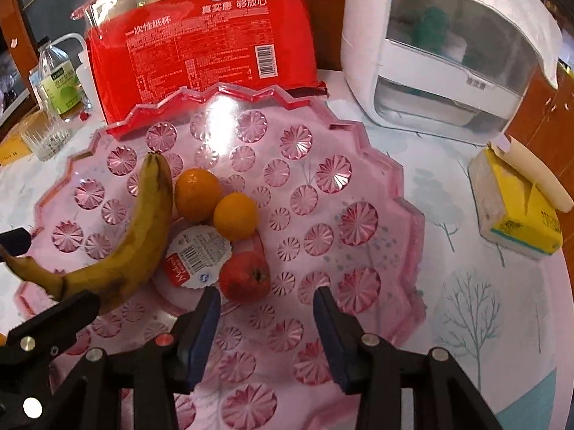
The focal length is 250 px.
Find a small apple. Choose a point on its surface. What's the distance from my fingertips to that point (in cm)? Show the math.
Where the fingertips would meet: pixel (268, 296), depth: about 12.9 cm
Small apple: pixel (244, 275), depth: about 14.4 cm
Ahead = object depth - fingertip depth = 14.4 - 12.9 = 1.5 cm
Right of the fingertips: about -1.4 cm
Down from the fingertips: about -0.8 cm
Distance = sqrt(ahead^2 + right^2 + down^2) = sqrt(1.5^2 + (-1.4)^2 + (-0.8)^2) = 2.2 cm
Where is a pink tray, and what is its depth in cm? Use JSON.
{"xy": [338, 225], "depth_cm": 15.6}
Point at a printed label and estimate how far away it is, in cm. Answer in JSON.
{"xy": [197, 253], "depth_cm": 18.2}
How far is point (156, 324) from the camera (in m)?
0.151
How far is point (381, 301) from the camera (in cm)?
10.7
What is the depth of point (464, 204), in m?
0.200
